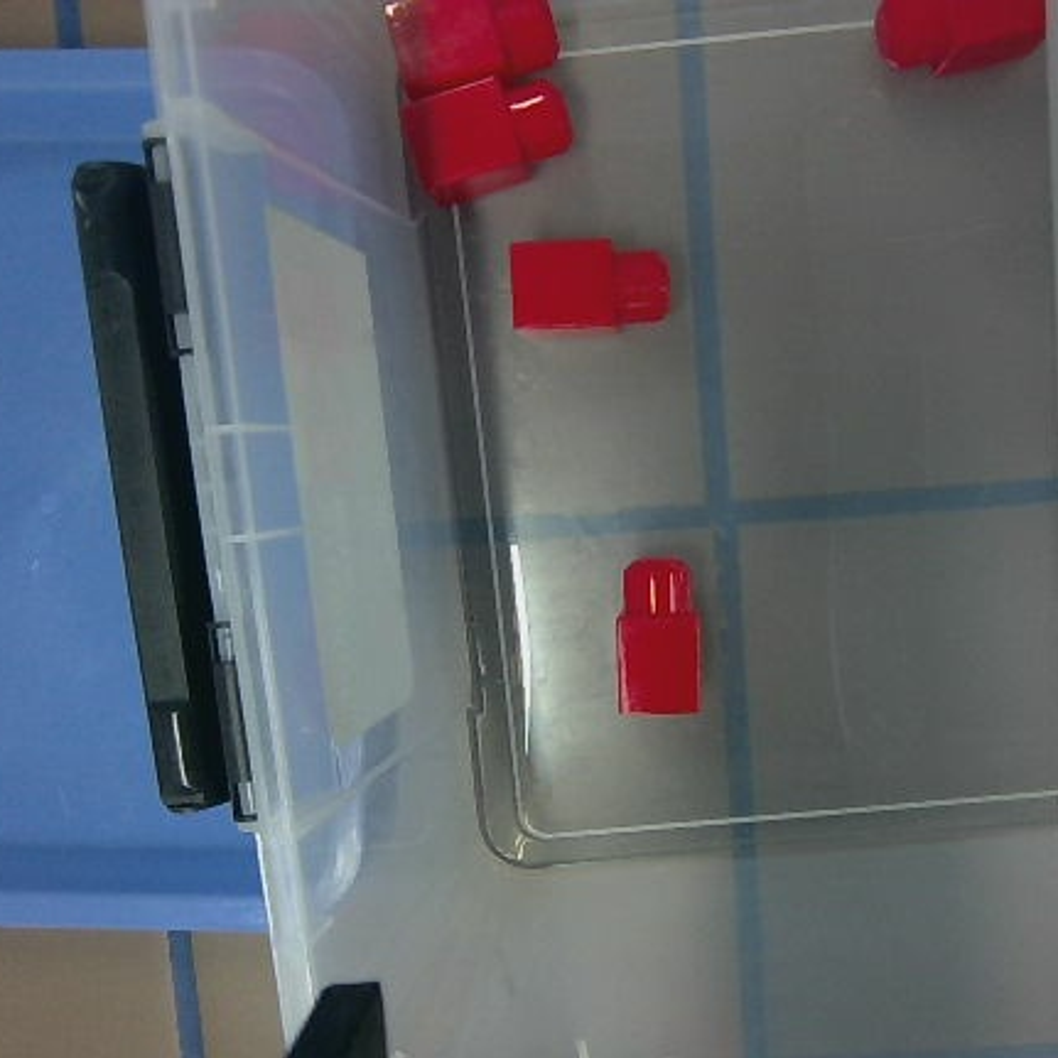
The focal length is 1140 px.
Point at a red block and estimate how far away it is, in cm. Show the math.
Location: (661, 627)
Edge pixels: (659, 558), (659, 713)
Apparent size = 713 - 558 = 155 px
Actual size ≈ 5.8 cm
Depth = focal length * actual size / apparent size = 1140 * 5.8 / 155 = 42.7 cm
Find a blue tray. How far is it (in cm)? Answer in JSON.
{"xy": [1, 784], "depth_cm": 47.5}
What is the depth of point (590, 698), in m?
0.46
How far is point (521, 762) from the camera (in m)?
0.47
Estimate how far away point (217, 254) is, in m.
0.28
